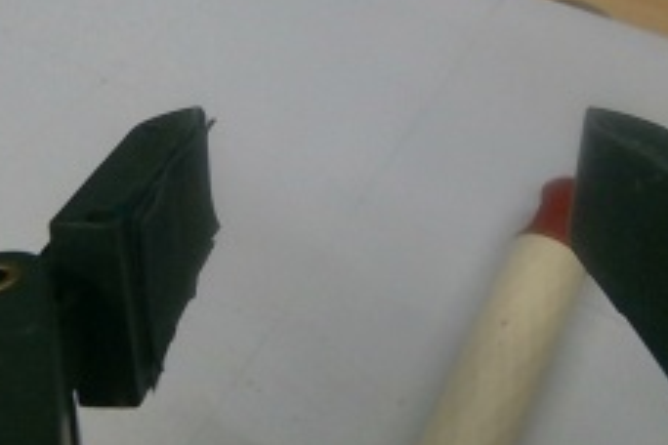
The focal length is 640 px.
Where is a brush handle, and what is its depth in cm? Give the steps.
Position in the image: (473, 428)
Edge pixels: (462, 354), (534, 388)
Apparent size = √((534 - 462)² + (388 - 354)²) = 80 px
True size ≈ 2.0 cm
Depth = focal length · true size / apparent size = 640 · 2.0 / 80 = 16.0 cm
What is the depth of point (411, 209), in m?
0.221
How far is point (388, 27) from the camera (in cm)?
28.9
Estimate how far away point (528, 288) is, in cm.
17.6
